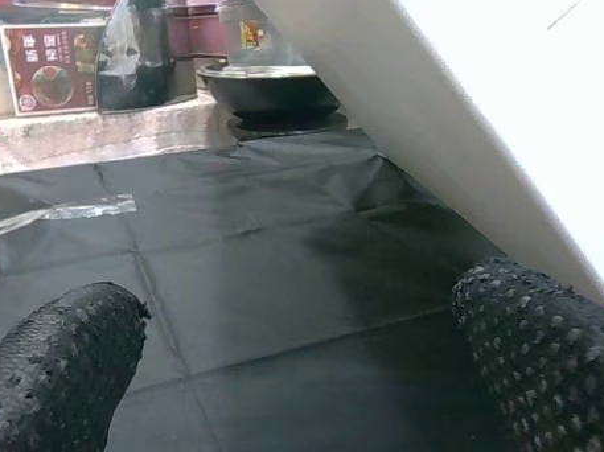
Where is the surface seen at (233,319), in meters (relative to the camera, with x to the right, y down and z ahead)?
(-0.048, 0.065, 0.376)

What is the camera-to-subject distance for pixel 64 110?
122.0 cm

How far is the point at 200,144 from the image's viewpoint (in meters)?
1.377

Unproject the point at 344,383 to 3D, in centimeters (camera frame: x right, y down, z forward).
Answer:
(2.4, 9.1, 31.1)

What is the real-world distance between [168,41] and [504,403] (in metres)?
1.389

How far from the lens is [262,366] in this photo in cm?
32.7

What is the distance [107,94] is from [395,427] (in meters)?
1.144

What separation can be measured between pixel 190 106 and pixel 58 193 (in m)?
0.736

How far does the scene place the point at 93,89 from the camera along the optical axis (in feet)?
4.030

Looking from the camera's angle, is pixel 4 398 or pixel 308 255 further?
pixel 308 255

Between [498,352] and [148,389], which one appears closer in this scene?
[498,352]

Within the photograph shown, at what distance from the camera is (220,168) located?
2.453ft

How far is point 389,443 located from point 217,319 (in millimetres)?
155

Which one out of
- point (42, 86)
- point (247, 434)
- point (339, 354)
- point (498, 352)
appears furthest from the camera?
point (42, 86)

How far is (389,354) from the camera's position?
33.8 centimetres

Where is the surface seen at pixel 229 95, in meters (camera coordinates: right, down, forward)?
(-0.148, -0.264, 1.106)

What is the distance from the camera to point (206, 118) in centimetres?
137.1

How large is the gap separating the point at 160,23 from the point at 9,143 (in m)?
0.454

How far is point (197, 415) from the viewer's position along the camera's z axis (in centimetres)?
28.4

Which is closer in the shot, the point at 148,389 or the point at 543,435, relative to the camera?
the point at 543,435

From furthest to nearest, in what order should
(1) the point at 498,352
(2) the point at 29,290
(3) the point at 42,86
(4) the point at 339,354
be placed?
(3) the point at 42,86 → (2) the point at 29,290 → (4) the point at 339,354 → (1) the point at 498,352

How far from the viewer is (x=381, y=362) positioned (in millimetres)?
331

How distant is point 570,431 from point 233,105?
1099mm
